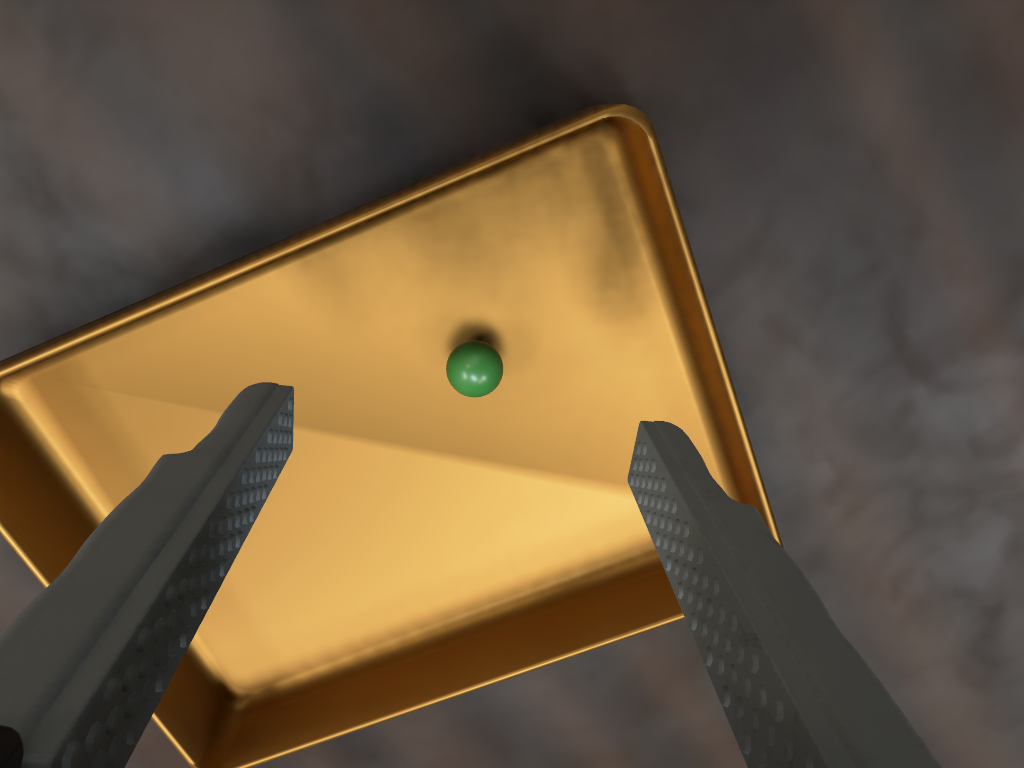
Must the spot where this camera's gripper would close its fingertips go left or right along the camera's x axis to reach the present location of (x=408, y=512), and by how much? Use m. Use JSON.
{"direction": "left", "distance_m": 0.026}

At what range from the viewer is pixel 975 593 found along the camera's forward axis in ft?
0.909

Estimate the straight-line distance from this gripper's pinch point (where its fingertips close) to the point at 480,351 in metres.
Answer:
0.051

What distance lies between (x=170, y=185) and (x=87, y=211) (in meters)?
0.027

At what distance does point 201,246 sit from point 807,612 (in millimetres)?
195

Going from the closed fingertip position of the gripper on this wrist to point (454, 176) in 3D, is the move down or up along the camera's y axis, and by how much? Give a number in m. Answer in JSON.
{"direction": "up", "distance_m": 0.065}

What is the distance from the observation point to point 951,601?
278 millimetres

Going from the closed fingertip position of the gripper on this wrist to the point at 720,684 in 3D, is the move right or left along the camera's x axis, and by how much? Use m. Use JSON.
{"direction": "right", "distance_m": 0.043}

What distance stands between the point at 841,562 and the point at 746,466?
8.8 cm

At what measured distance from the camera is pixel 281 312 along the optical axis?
0.221m

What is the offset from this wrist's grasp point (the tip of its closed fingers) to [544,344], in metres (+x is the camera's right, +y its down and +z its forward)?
(0.021, -0.025, 0.061)

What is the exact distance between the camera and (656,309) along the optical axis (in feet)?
0.741

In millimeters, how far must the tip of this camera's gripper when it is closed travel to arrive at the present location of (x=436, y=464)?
79

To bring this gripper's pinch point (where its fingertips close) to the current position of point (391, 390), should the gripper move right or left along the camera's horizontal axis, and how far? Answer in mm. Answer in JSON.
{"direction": "left", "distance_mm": 29}

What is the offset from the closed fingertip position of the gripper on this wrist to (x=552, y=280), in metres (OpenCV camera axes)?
(0.024, -0.045, 0.054)

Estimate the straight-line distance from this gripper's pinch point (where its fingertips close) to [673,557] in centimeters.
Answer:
5.7

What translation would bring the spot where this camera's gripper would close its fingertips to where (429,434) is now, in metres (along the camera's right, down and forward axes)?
(-0.018, 0.005, 0.072)

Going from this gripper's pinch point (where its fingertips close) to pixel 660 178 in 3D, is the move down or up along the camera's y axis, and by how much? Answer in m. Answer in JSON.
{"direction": "up", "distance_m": 0.065}

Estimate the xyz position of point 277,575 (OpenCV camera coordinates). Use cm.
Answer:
(-8.7, 7.1, 25.8)

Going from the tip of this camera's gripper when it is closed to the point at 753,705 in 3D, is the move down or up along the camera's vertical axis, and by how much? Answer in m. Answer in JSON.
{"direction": "down", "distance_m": 0.033}
